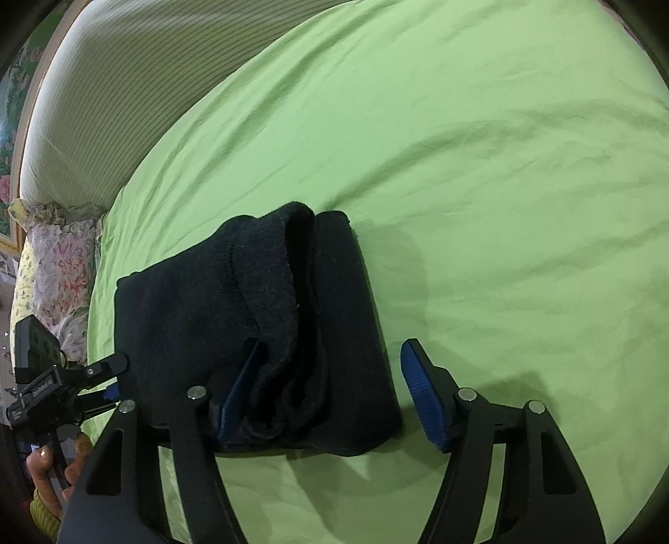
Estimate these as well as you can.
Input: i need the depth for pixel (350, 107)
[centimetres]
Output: Its depth is about 19.8 centimetres.
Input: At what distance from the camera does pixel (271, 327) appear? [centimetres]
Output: It's roughly 12.1 centimetres from the lens.
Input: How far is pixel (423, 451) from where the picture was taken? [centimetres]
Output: The camera is 11.4 centimetres from pixel (423, 451).
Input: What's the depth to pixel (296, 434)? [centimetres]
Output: It's roughly 12.2 centimetres from the lens.
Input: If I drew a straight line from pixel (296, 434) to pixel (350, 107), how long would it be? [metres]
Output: About 0.254 metres, straight-line.
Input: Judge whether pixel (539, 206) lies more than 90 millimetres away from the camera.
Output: Yes
